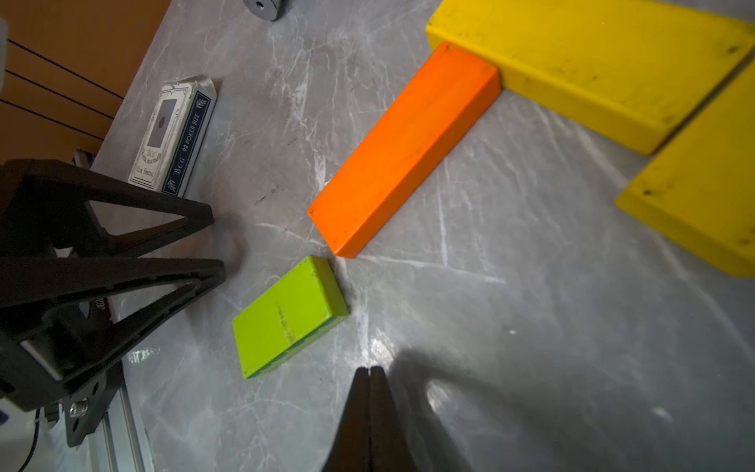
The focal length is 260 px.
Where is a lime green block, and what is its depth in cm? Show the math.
Pixel: (300, 307)
Edges: (238, 349), (335, 280)
Apparent span = √((335 - 238)² + (349 - 280)²) = 119 px
True span ≈ 5.8 cm
Depth = focal length · true span / apparent span = 260 · 5.8 / 119 = 12.7 cm
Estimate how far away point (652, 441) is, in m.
0.07
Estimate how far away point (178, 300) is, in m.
0.14
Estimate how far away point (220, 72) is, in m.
0.23
